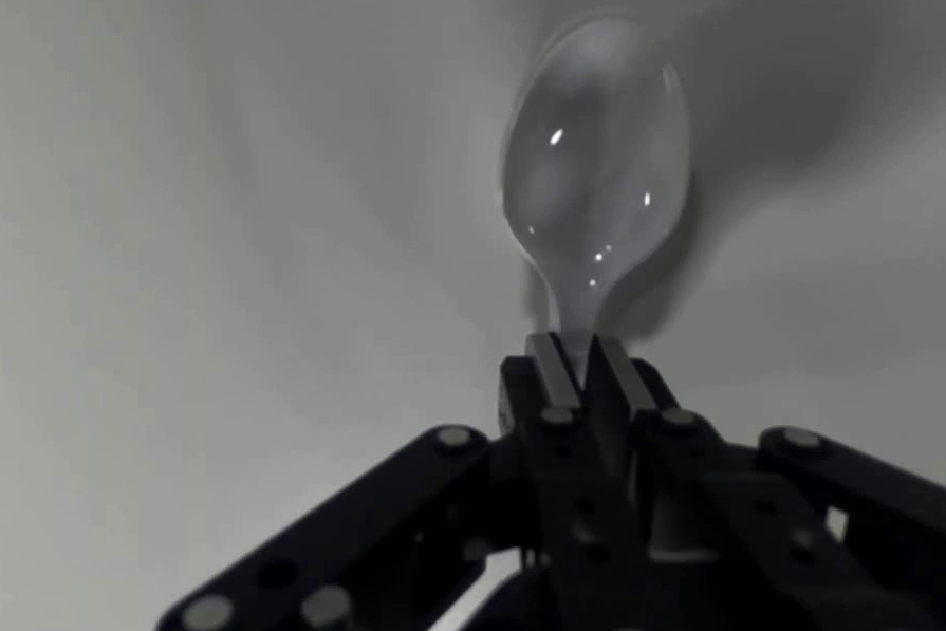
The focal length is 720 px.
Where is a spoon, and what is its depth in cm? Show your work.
Position in the image: (597, 154)
Edges: (502, 188), (691, 183)
Size in pixels = √((691 − 502)² + (188 − 183)²) = 189 px
Actual size ≈ 4.0 cm
Depth = focal length × actual size / size in pixels = 720 × 4.0 / 189 = 15.2 cm
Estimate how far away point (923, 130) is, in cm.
14.7
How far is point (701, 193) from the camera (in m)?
0.158
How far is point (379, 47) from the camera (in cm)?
15.6
